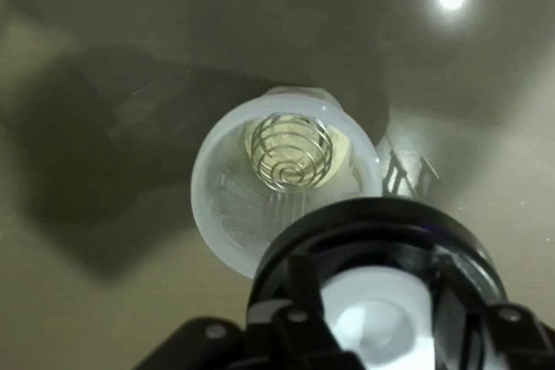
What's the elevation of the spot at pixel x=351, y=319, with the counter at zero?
23.4 cm.

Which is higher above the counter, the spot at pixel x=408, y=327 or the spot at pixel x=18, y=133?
The spot at pixel x=408, y=327.

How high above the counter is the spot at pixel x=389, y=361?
23.6 cm.

